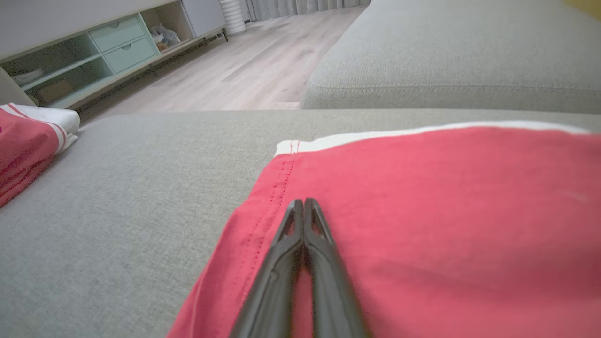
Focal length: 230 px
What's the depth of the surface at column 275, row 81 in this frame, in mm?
1423 millimeters
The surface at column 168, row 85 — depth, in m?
1.802 meters
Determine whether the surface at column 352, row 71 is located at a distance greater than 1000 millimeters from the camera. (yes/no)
no
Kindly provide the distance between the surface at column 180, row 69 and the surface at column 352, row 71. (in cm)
222.9 centimeters
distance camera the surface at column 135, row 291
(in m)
0.125 meters
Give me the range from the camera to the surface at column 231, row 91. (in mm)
1447 millimeters
